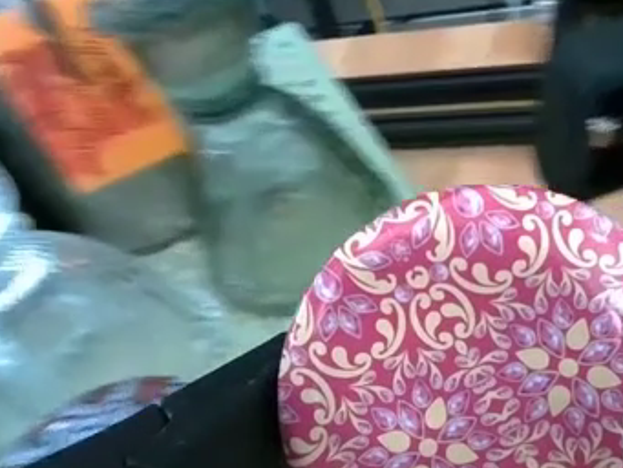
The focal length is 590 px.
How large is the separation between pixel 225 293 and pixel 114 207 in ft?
0.146

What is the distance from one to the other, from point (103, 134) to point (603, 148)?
14.7cm

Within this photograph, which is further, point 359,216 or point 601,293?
point 359,216

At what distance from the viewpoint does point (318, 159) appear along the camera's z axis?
0.181 m

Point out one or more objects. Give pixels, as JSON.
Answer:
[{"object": "glass holders", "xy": [33, 159]}]

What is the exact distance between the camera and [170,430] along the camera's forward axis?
0.232ft

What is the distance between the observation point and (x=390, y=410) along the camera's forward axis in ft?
0.268

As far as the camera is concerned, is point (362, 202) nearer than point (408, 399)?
No

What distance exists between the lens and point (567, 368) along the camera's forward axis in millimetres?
76

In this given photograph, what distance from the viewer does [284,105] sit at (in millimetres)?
178

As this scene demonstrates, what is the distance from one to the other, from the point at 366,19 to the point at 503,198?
2.543 metres

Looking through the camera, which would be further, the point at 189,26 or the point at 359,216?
the point at 359,216

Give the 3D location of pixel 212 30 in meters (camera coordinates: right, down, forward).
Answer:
(-0.024, -0.051, 0.158)

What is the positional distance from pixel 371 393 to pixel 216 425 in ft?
0.072

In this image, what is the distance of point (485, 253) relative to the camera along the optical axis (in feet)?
0.257

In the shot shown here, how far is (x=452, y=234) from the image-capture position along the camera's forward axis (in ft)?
0.261

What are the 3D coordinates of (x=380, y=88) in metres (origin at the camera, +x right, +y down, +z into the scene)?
(0.058, -0.117, 0.482)

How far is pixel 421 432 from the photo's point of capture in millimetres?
81
